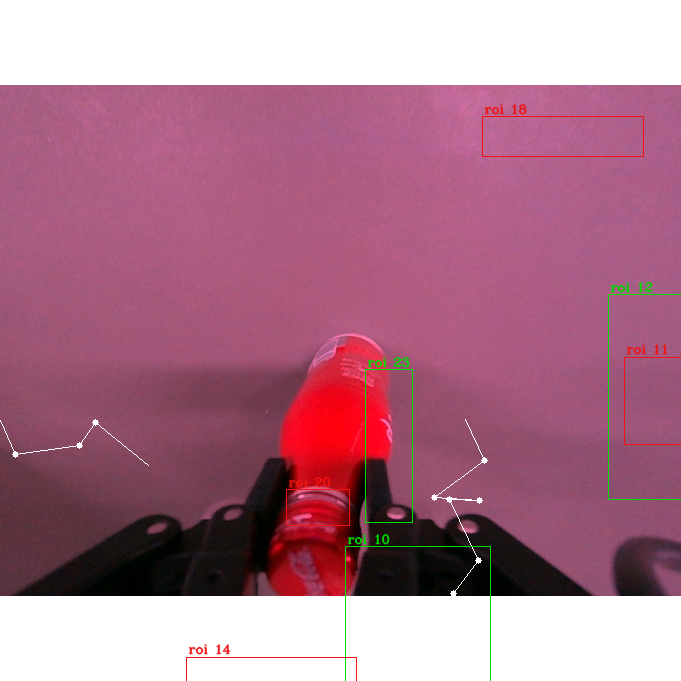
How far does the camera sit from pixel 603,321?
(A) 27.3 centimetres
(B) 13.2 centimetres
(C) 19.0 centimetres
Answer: A
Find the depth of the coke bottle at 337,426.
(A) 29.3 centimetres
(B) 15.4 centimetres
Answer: B
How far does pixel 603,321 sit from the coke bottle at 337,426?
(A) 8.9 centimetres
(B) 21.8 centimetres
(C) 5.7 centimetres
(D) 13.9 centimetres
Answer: B
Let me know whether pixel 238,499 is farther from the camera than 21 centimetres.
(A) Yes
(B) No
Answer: A
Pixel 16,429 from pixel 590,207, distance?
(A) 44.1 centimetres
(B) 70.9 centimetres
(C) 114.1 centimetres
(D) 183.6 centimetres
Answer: A
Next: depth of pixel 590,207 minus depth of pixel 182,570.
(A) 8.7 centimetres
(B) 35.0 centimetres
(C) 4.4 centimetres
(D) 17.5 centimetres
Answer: D
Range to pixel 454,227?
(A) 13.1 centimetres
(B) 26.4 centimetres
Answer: B
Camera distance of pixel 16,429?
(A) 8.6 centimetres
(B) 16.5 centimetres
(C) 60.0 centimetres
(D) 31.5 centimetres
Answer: D
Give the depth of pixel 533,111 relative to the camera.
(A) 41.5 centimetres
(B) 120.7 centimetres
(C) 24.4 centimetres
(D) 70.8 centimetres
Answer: C
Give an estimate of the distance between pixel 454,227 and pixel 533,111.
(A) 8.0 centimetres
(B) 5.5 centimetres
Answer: A
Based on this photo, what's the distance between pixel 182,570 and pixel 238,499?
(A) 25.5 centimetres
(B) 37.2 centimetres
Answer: A
